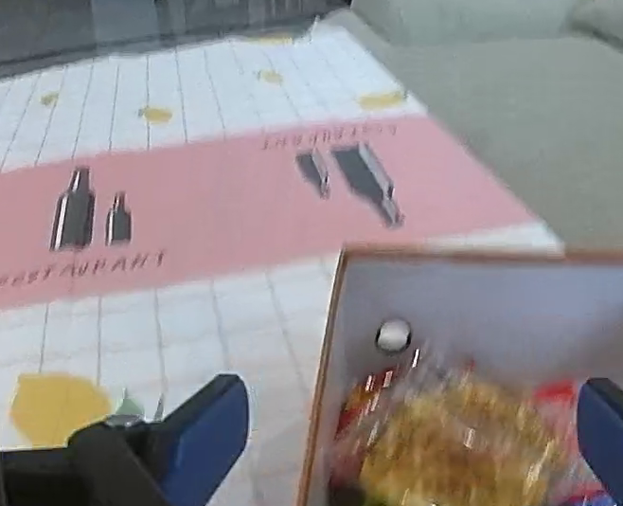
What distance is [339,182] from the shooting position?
2.433 feet

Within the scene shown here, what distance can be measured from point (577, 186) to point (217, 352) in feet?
1.374

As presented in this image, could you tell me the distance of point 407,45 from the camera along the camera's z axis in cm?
119.0

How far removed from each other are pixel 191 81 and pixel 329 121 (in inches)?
10.51

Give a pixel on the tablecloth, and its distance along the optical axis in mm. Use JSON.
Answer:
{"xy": [200, 188], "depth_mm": 743}

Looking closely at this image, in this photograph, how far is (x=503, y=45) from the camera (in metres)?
1.123

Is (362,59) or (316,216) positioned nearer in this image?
(316,216)

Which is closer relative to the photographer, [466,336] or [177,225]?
[466,336]

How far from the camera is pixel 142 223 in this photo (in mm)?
689

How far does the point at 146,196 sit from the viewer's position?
0.738m

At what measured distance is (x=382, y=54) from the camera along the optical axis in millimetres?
1118

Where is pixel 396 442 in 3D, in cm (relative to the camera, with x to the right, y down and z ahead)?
(4.1, 9.5, 34.6)

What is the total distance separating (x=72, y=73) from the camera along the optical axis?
3.622 feet

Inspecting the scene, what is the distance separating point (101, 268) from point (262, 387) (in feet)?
0.712

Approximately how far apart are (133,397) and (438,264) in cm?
23.6

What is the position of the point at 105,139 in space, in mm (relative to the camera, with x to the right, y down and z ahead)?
(-262, -139, 868)

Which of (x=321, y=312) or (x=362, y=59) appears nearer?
(x=321, y=312)

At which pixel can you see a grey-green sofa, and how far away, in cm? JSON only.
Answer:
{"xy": [616, 112], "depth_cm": 85.4}

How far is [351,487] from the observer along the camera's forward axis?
35.8 cm
